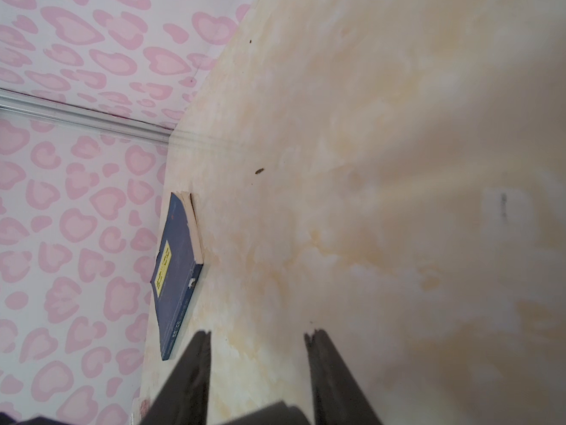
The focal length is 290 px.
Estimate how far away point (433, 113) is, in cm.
10.6
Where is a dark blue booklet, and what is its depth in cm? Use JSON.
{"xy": [180, 260], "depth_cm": 37.8}
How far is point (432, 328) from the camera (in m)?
0.095
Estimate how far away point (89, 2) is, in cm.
36.1
